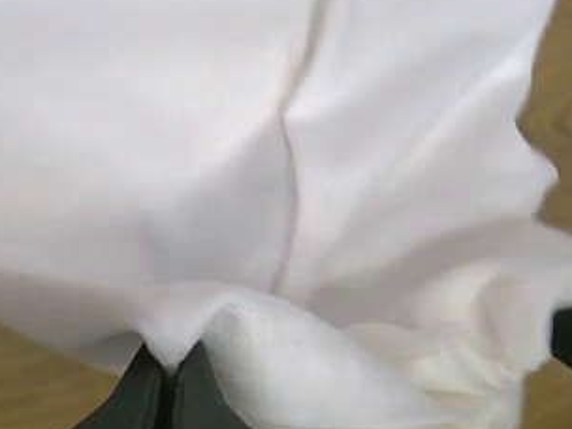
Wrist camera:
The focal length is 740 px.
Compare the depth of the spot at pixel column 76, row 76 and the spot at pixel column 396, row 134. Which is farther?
spot at pixel column 396, row 134
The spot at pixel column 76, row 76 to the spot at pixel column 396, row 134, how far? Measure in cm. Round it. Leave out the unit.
12
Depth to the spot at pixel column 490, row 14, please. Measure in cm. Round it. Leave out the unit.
28
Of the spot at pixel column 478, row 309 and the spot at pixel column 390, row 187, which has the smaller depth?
spot at pixel column 478, row 309
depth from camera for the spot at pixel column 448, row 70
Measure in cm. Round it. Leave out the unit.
28
